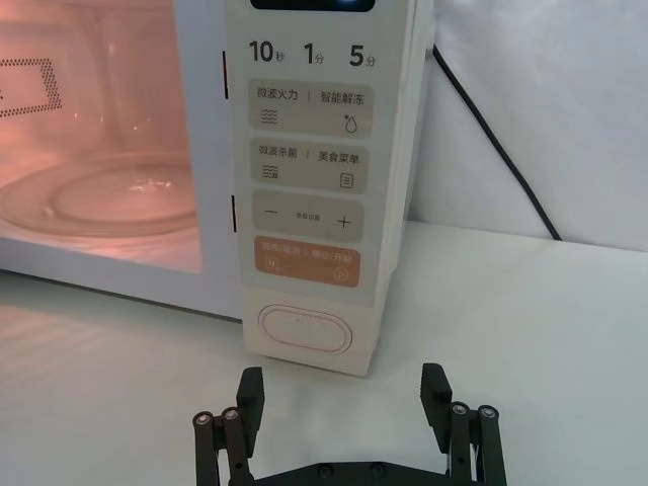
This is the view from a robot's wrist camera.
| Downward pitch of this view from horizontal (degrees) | 27 |
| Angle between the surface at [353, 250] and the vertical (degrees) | 1 |
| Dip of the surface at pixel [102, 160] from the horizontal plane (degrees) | 1 |
